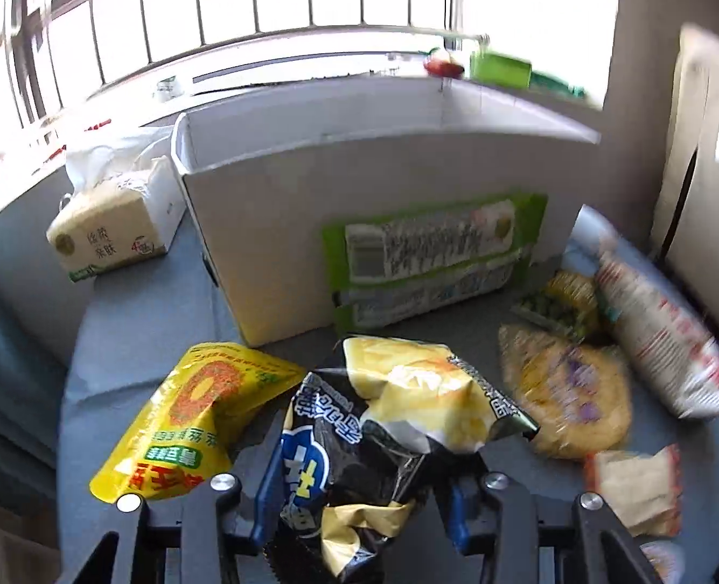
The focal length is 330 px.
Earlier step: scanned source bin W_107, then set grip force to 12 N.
Question: Is the distance from the camera to pixel (224, 361) greater than the distance to pixel (475, 416)?
Answer: yes

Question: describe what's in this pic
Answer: A two-jaw gripper holds a crumpled snack bag over a blue-grey surface, with a white box, other packaged items and a tissue pack around it, near a window with bars.

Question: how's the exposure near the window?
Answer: Overexposed, blown out to white

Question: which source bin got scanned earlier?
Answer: Bin W_107

Question: Checking: how far is the black-and-yellow snack bag at (382, 444) from my camera right now?
Answer: approximately 8.8 cm

Question: Determine whether pixel (499, 478) is located at a distance greater than 11 cm from the camera.
Answer: no

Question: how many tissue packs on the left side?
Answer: There is one tissue pack on the left.

Question: Where along the depth axis is pixel (433, 91), counting from the camera?
Answer: approximately 32.5 cm

